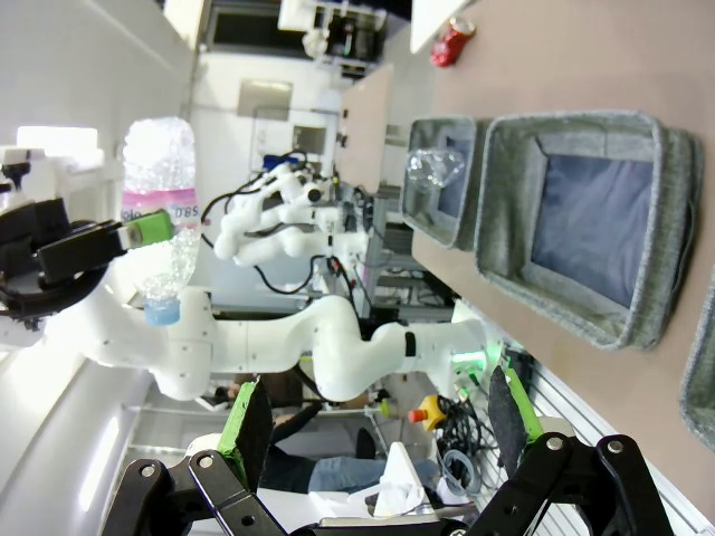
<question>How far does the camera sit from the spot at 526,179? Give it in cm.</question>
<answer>53.6 centimeters.</answer>
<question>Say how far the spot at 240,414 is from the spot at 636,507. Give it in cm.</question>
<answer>11.9 centimeters.</answer>
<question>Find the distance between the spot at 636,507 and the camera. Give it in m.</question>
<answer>0.066 meters.</answer>
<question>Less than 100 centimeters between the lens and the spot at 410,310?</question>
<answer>No.</answer>
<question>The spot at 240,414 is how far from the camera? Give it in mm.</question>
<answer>128 millimeters.</answer>
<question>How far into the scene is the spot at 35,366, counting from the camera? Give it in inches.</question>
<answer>71.0 inches.</answer>
